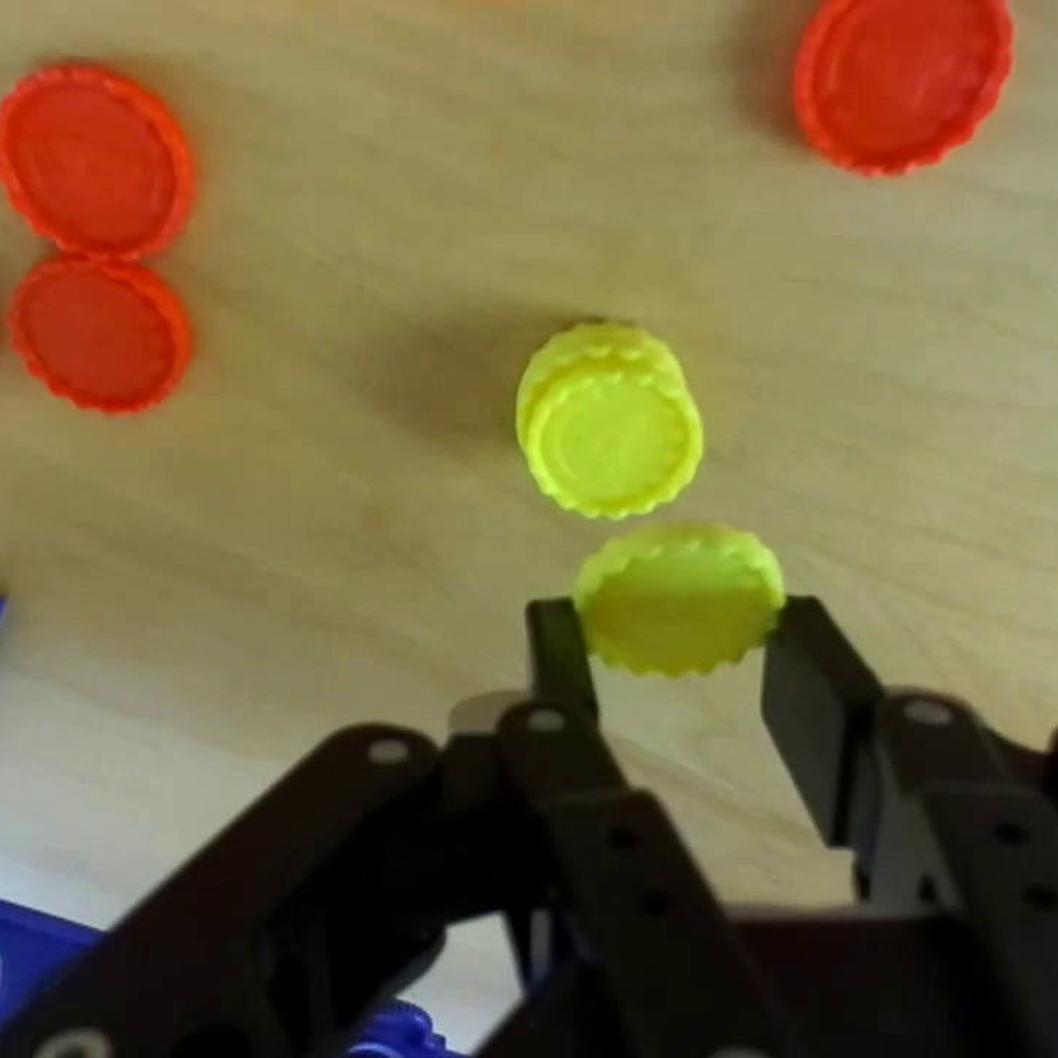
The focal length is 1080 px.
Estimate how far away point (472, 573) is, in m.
0.240
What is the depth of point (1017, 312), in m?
0.195
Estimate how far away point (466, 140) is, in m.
0.179
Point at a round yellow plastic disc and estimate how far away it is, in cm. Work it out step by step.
Position in the image: (606, 406)
Endpoints: (525, 454), (686, 389)
Span in the image = √((686 - 525)² + (454 - 389)²) = 174 px
True span ≈ 3.1 cm
Distance from the camera = focal length · true span / span in the image = 1080 · 3.1 / 174 = 19.2 cm
